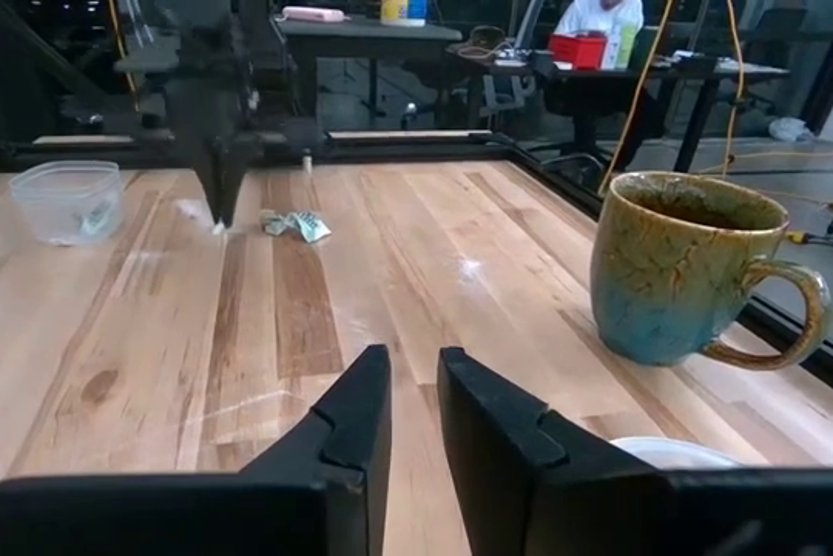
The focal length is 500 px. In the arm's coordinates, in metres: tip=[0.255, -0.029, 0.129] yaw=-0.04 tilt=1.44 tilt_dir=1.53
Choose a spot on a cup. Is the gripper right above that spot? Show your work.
Cup: at (691, 230)
Going straight down, the gripper lands: below the image
Offset right in the image ≈ 0.168 m
Offset up in the image ≈ 0.169 m
Image right, in the arm's axes = (cos(yaw), sin(yaw)) = (cos(-0.04), sin(-0.04)) = (0.999, -0.040)
Image up, in the arm's axes = (-sin(yaw), cos(yaw)) = (0.040, 0.999)
Move = offset right × image right + offset up × image up = 0.168 × (0.999, -0.040) + 0.169 × (0.040, 0.999) = (0.175, 0.162) m
Goal = tip + move = (0.255, -0.029) + (0.175, 0.162) = (0.430, 0.133) m
Length of the move = √(0.175² + 0.162²) = 0.238 m
Lined up (within 0.02 m)? 0.238 ≥ 0.02, so no
